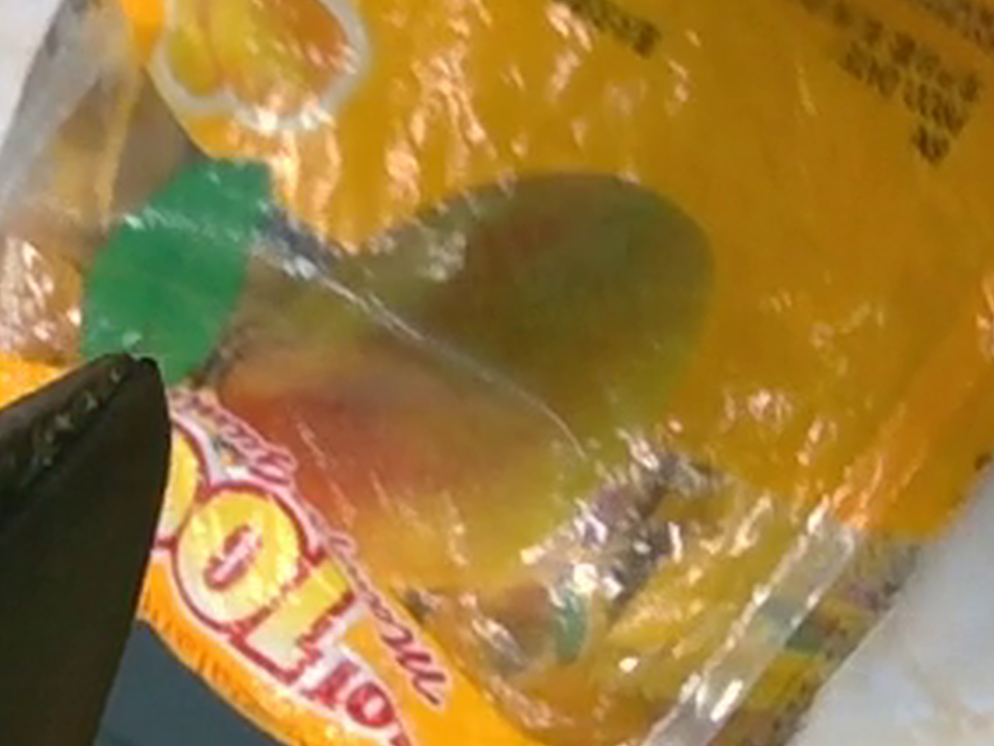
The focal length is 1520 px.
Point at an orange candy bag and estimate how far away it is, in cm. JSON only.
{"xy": [575, 141], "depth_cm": 16.5}
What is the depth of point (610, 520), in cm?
17.4
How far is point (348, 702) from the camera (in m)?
0.219
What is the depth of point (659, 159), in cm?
16.3
